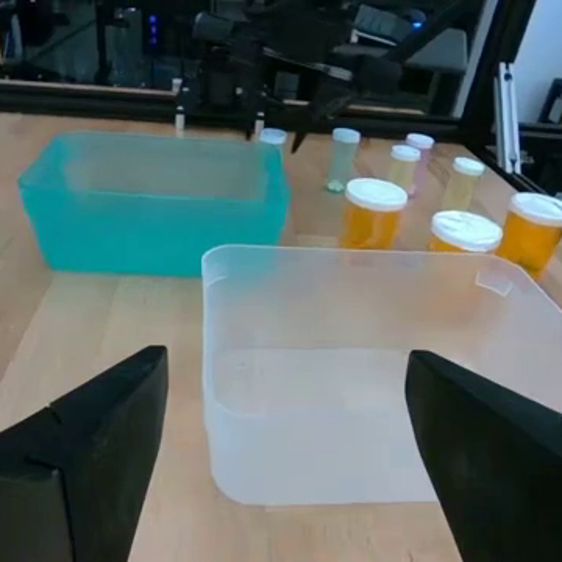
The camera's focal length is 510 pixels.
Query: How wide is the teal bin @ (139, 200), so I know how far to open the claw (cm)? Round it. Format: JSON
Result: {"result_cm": 18}
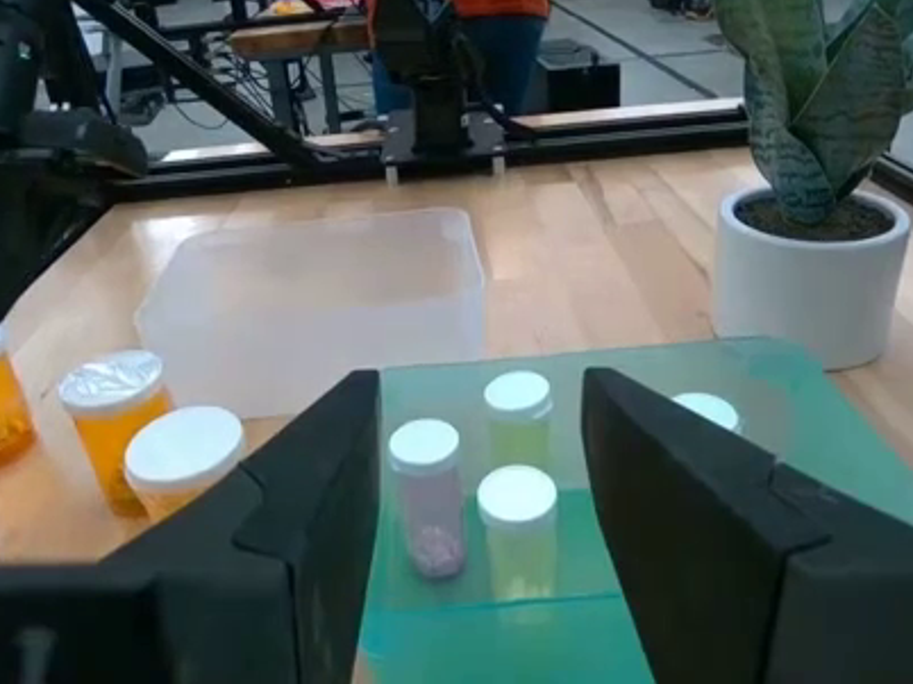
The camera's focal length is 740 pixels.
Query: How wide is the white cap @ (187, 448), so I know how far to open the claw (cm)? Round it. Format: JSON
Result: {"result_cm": 4}
